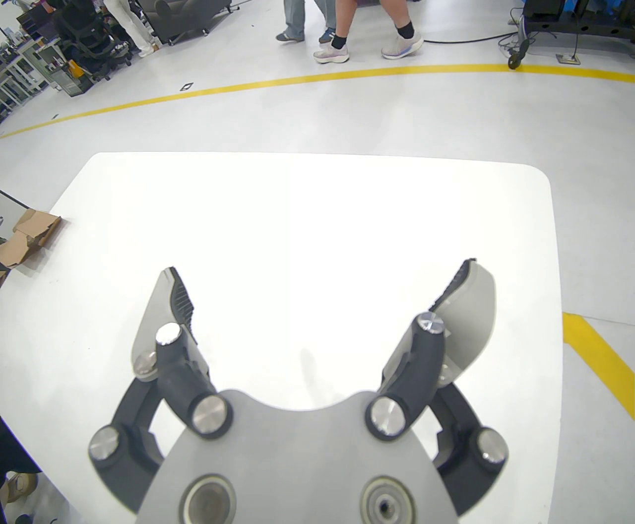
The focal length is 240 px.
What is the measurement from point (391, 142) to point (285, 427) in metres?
1.36

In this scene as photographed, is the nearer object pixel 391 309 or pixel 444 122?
pixel 391 309

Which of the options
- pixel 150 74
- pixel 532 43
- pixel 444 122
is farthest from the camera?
pixel 150 74

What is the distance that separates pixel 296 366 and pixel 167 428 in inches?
6.98

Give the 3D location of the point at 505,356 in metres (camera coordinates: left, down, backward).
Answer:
(-0.195, 0.104, -0.217)

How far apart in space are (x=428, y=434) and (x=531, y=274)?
20.0 cm

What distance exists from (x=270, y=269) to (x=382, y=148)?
1.11 metres

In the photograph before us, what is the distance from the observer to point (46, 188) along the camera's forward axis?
1.89m

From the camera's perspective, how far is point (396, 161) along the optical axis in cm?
35.6

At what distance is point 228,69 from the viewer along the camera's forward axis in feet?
6.82

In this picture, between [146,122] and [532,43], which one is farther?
[146,122]

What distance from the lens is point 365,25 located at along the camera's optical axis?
1.91 m

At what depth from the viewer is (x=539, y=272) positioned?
0.24 m

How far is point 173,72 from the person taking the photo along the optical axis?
2.37m

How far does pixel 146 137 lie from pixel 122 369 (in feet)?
6.99

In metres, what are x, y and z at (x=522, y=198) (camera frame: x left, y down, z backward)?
(-0.273, -0.066, -0.279)

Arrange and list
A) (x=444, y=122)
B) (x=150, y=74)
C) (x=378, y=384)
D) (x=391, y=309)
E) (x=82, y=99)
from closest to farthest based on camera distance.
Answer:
(x=378, y=384)
(x=391, y=309)
(x=444, y=122)
(x=150, y=74)
(x=82, y=99)

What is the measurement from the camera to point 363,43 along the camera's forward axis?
1.76 metres

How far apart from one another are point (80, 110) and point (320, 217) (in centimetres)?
386.7

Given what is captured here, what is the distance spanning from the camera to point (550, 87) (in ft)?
3.64

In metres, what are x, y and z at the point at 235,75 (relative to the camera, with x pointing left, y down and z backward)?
(0.622, -1.517, -1.989)

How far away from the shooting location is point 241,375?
27.8 cm
